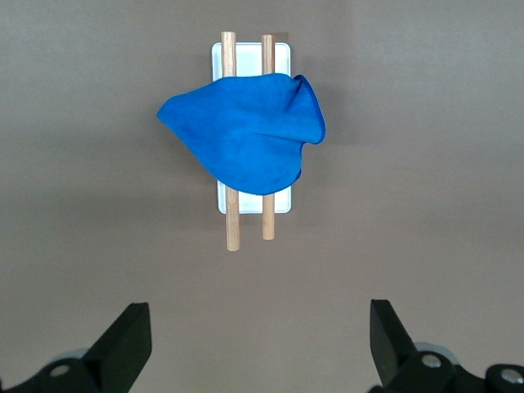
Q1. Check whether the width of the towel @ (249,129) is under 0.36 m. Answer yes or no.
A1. yes

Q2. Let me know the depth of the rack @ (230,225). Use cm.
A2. 42.0 cm

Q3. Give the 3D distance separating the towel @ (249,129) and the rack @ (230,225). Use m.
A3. 0.116 m

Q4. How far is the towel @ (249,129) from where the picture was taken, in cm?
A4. 37.4 cm

